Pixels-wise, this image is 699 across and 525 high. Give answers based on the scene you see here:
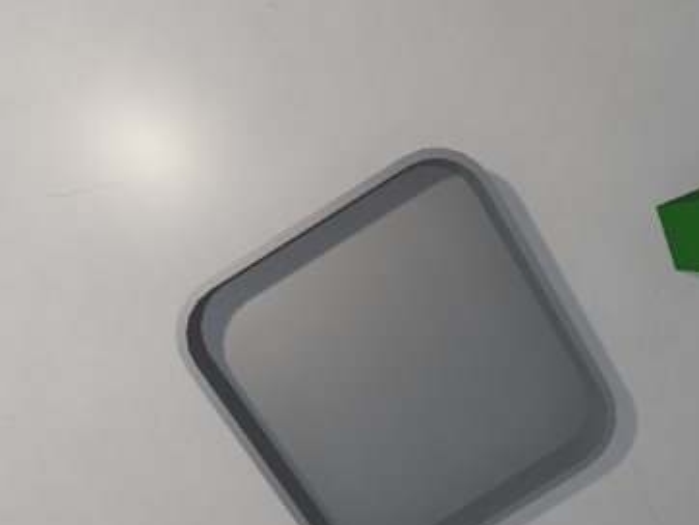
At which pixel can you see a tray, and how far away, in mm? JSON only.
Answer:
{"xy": [398, 367], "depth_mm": 407}

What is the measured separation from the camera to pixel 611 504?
0.408 meters

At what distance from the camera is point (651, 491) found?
407mm

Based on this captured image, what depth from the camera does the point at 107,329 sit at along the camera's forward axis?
0.414 m

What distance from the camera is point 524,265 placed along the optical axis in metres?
0.381

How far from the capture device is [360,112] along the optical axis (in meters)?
0.406

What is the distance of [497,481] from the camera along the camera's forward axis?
0.407 m

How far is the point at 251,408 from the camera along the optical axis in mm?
410

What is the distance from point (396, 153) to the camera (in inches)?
15.99
